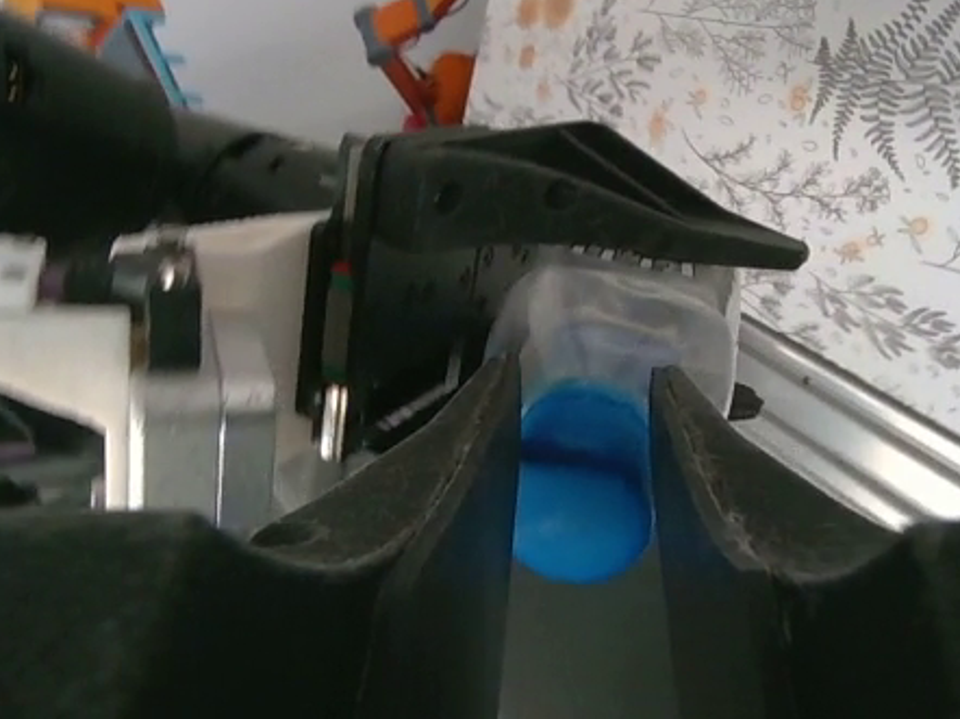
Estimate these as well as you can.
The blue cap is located 2.4 centimeters from the end effector's fingertips.
